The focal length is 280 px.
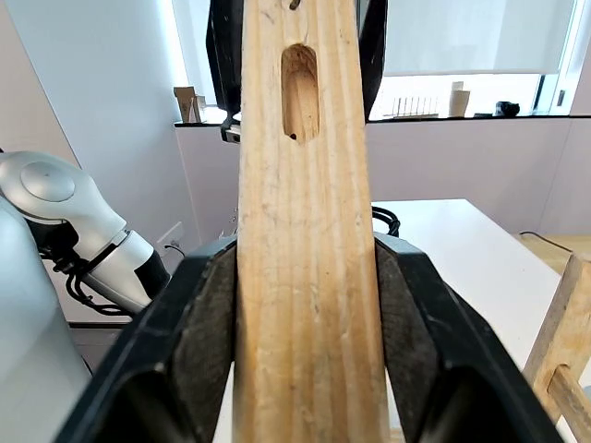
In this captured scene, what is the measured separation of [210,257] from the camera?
0.072m

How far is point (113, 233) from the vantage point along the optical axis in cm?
32.2

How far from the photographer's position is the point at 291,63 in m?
0.102

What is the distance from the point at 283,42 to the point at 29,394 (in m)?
0.314

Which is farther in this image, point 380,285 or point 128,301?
point 128,301

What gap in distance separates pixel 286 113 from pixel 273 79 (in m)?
0.012

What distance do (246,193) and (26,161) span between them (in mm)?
322

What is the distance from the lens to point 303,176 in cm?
8.9

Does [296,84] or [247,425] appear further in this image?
[296,84]

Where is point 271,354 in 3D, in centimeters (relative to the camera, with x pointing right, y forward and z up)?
(-0.8, 7.4, -3.3)

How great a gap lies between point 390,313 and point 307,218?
0.115ft

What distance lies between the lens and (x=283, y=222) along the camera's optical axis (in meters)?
0.084

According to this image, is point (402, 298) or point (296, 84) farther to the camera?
point (296, 84)

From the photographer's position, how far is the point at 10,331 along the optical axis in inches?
8.49

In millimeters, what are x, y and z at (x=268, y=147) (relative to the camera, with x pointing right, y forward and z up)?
(-11, 91, 27)

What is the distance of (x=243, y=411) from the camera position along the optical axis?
0.072 m

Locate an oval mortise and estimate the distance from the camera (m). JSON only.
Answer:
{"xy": [301, 93], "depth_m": 0.102}

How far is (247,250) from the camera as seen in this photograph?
8.1cm
